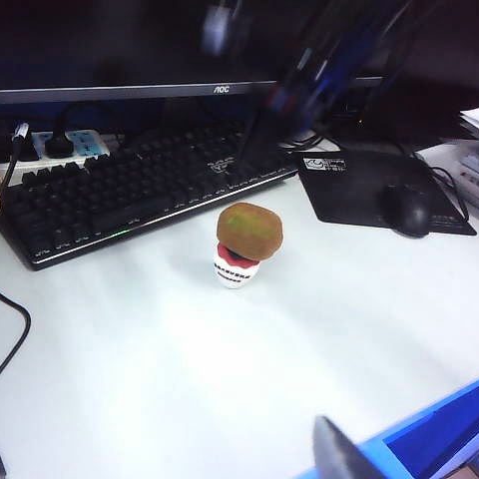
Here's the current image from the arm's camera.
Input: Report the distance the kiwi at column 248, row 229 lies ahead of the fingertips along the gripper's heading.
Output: Something like 13.5 inches.
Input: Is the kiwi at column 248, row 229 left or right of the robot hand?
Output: Right, as far as I can tell.
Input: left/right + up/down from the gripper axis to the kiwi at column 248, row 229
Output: Move the gripper 2.9 inches right and 5.2 inches down.
